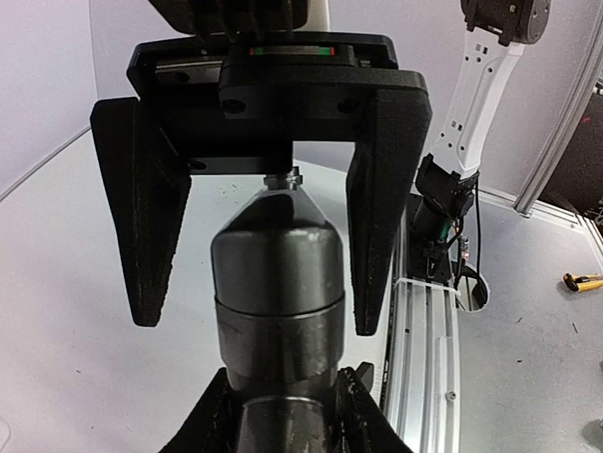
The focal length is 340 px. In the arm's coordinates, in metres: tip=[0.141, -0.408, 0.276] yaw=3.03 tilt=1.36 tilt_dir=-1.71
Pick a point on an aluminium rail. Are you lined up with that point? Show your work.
Aluminium rail: at (427, 343)
Going straight down, the gripper lands at: (290, 379)
Error right in the picture ≈ 0.206 m
Error up in the picture ≈ 0.156 m
Picture right, in the arm's axes = (cos(yaw), sin(yaw)) = (cos(3.03), sin(3.03)) = (-0.994, 0.111)
Picture up, in the arm's axes = (-sin(yaw), cos(yaw)) = (-0.111, -0.994)
Move = error right × picture right + error up × picture up = 0.206 × (-0.994, 0.111) + 0.156 × (-0.111, -0.994) = (-0.222, -0.132) m
New position = tip + move = (0.141, -0.408) + (-0.222, -0.132) = (-0.081, -0.540) m
Length of the move = √((-0.222)² + (-0.132)²) = 0.258 m
Lined up (within 0.02 m)? 0.258 ≥ 0.02, so no
